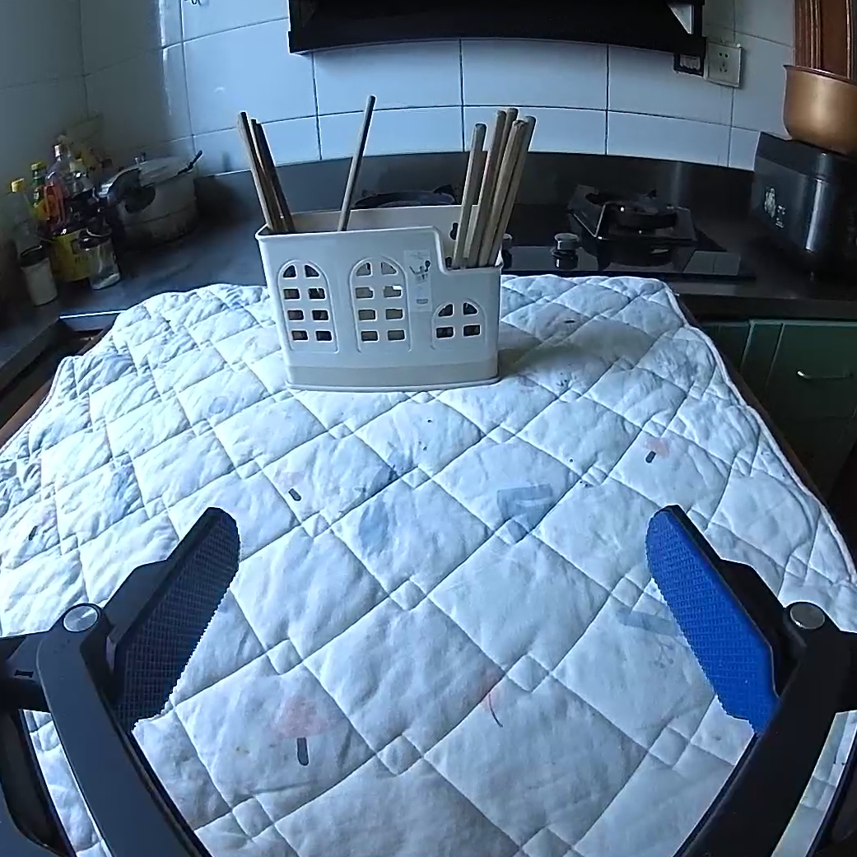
| width of the white plastic utensil holder at (369, 302) in scene | 18.4 centimetres |
| viewer distance to the white plastic utensil holder at (369, 302) | 39.5 centimetres |
| the rice cooker at (150, 197) z distance from camera | 89.1 centimetres |
